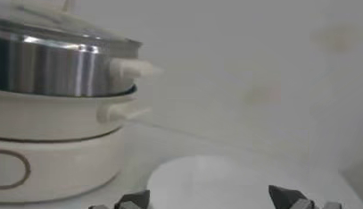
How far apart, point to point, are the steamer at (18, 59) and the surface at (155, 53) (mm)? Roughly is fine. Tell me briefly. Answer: roughly 465mm
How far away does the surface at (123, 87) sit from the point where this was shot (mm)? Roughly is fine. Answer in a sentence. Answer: It's 425mm away.
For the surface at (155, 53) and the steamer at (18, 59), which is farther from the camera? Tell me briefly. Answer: the surface at (155, 53)
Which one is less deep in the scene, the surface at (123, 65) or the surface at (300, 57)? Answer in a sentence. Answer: The nearer one is the surface at (123, 65).
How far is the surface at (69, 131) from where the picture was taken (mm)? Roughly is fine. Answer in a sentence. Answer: It's 372mm away.
